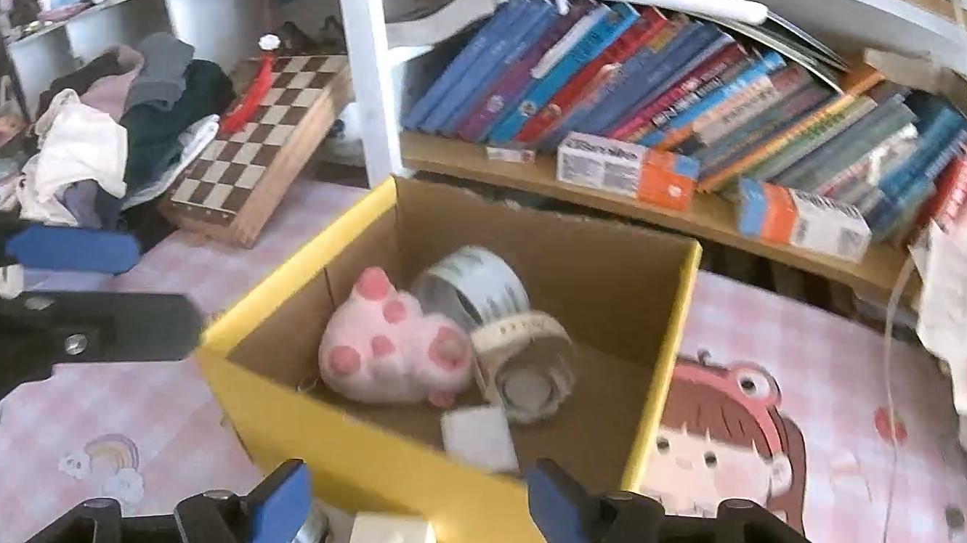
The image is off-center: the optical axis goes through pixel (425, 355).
### In centimeters, what is the displacement from the camera's optical center to the toy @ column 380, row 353? Use the axes x right, y down, z forward.
(-2.2, 0.8, 35.0)

